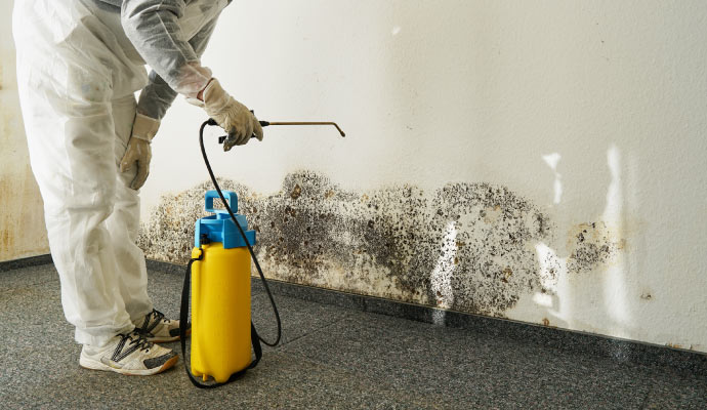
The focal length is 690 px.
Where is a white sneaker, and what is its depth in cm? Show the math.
Location: (128, 356)
Endpoints: (81, 355), (177, 357)
Apparent size = √((177 − 81)² + (357 − 355)²) = 96 px
Physical size ≈ 27.8 cm
Depth = focal length × physical size ÷ apparent size = 690 × 27.8 ÷ 96 = 199.8 cm
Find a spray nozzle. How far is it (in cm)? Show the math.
Location: (282, 123)
Endpoints: (208, 124), (337, 124)
Apparent size = 337 − 208 = 129 px
Physical size ≈ 35.7 cm
Depth = focal length × physical size ÷ apparent size = 690 × 35.7 ÷ 129 = 191.0 cm
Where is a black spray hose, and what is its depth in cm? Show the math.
Location: (240, 230)
Endpoints: (201, 125), (279, 342)
Apparent size = √((279 − 201)² + (342 − 125)²) = 231 px
Physical size ≈ 61.4 cm
Depth = focal length × physical size ÷ apparent size = 690 × 61.4 ÷ 231 = 183.4 cm
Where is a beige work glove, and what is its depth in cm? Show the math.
Location: (139, 149)
Endpoints: (133, 189), (146, 116)
Apparent size = √((146 − 133)² + (189 − 116)²) = 74 px
Physical size ≈ 23.8 cm
Depth = focal length × physical size ÷ apparent size = 690 × 23.8 ÷ 74 = 221.9 cm
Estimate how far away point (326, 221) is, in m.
2.700
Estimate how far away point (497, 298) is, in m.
2.325
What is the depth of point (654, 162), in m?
2.033
